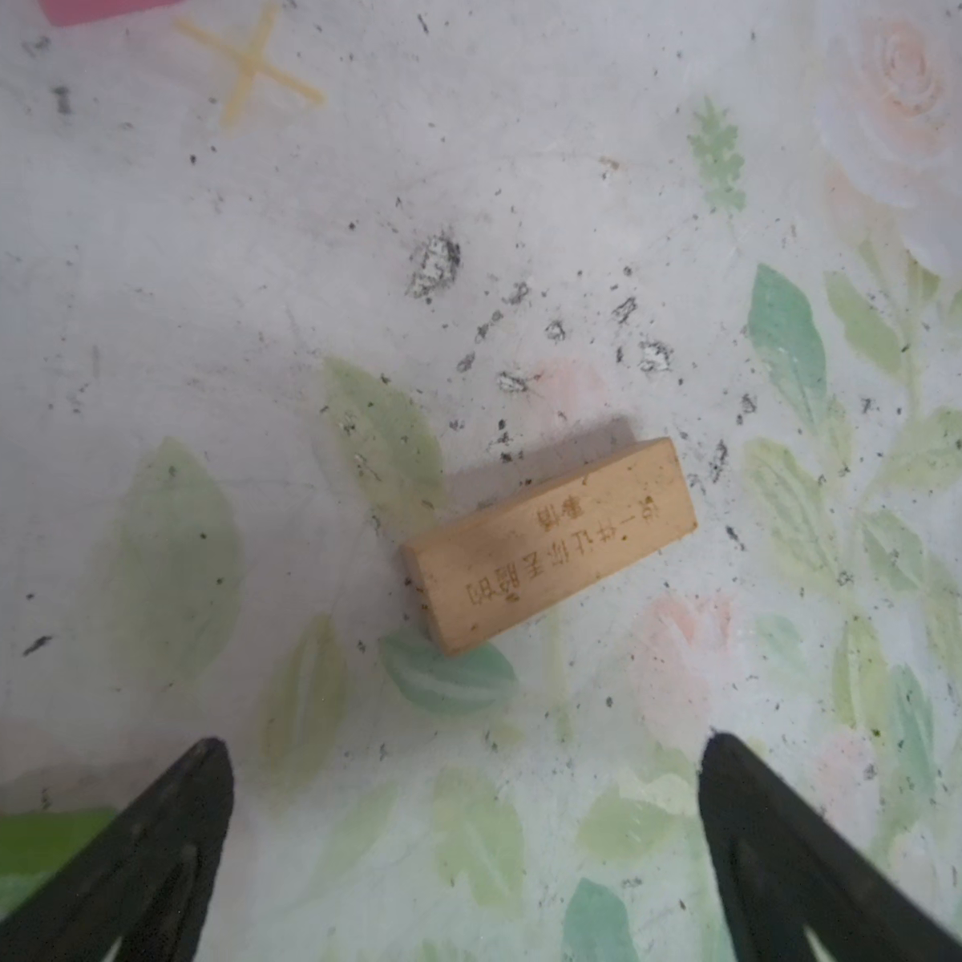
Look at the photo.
**Question:** Sideways adjustment for the engraved tan block at x=551, y=546, in cm? Digits only. Positive means left.
**Answer:** -2.1

**Question:** What's the forward offset of the engraved tan block at x=551, y=546 from the fingertips along the tool axis, in cm? Digits only.
**Answer:** 4.6

**Question:** wrist cam says up or down from the gripper's centerline for the engraved tan block at x=551, y=546?
**Answer:** up

